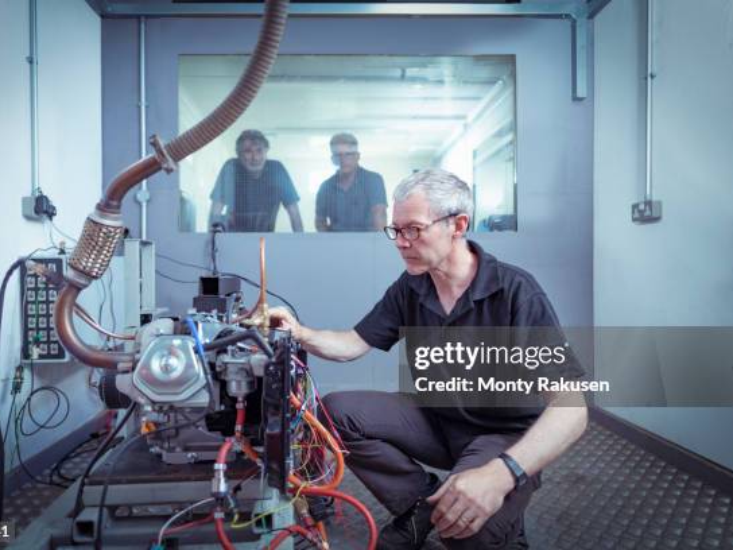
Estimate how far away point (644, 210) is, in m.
2.14
